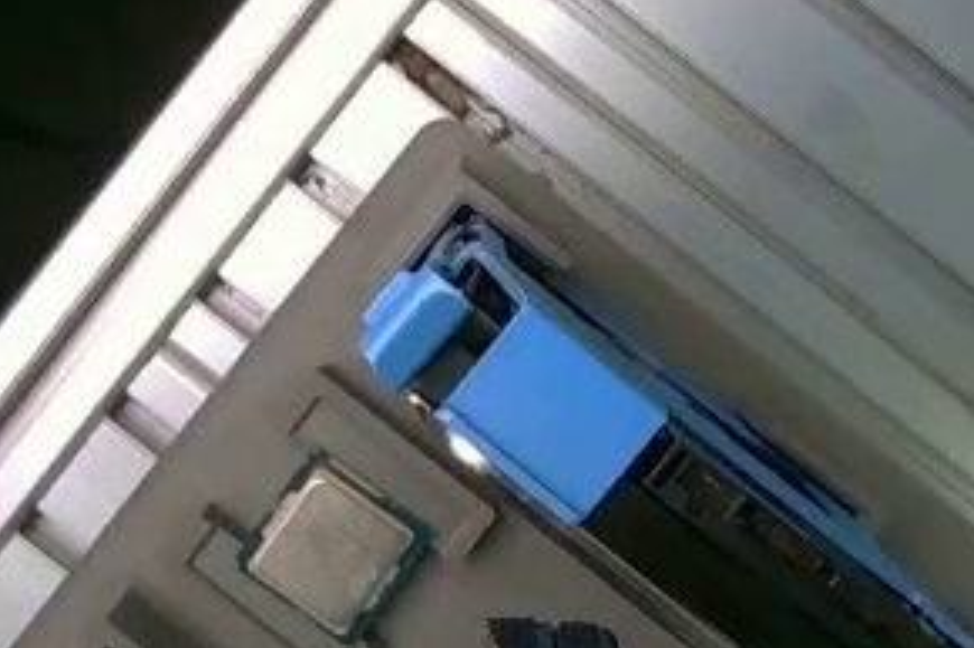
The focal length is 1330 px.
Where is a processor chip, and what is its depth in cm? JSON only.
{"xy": [334, 545], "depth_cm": 33.1}
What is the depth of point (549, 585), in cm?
34.1
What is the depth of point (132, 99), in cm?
118.2
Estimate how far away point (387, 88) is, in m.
0.348
